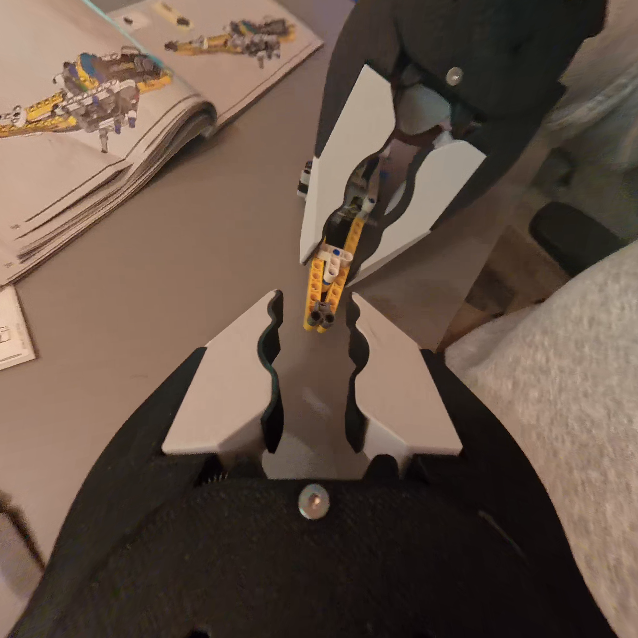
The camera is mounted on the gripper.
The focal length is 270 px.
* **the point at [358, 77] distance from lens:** 11.5 cm
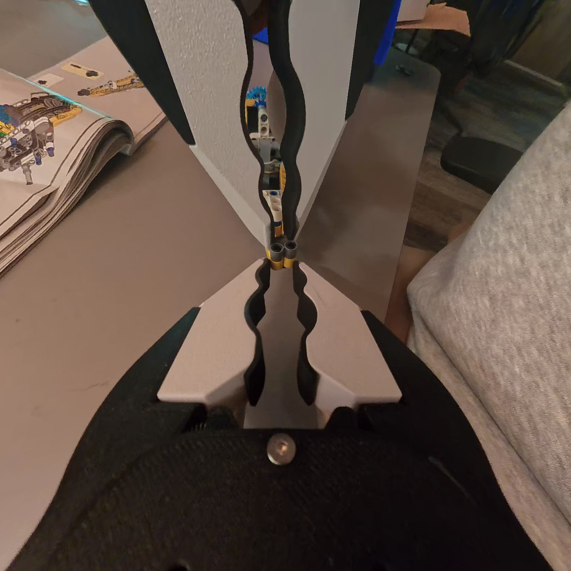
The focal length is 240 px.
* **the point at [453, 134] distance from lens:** 181.4 cm
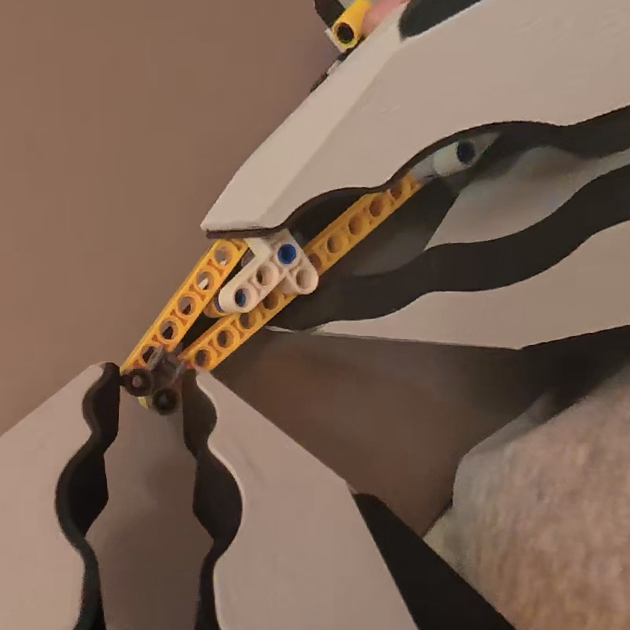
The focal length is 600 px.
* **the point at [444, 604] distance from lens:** 7.7 cm
